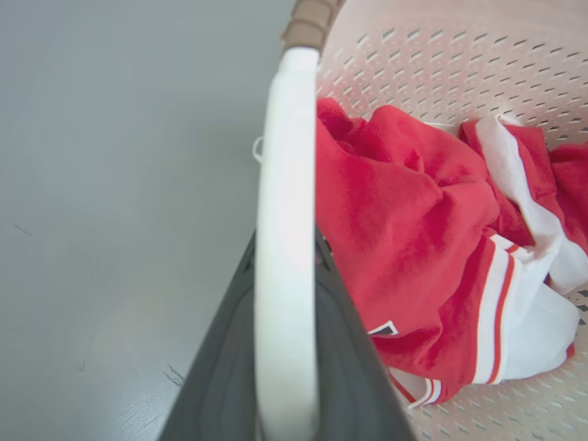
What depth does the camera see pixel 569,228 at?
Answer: 18.6 cm.
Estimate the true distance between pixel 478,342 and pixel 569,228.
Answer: 9.8 cm.
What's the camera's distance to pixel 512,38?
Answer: 15.2 cm.
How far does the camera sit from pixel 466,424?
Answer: 18.2 cm.
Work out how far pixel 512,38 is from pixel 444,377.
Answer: 17.9 cm.
